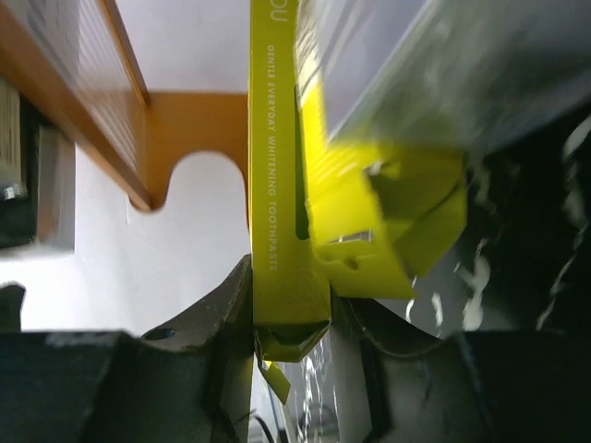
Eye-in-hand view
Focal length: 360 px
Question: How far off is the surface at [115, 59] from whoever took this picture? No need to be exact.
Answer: ~31 cm

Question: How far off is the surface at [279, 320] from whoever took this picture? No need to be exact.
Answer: ~11 cm

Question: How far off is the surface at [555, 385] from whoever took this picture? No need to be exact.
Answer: ~3 cm

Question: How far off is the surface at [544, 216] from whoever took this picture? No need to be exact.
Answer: ~9 cm

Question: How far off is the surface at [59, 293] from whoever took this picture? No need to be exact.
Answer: ~58 cm

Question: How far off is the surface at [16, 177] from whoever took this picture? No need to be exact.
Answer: ~14 cm

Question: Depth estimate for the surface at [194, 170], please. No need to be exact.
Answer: ~55 cm

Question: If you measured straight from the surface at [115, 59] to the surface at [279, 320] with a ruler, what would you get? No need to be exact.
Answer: ~30 cm

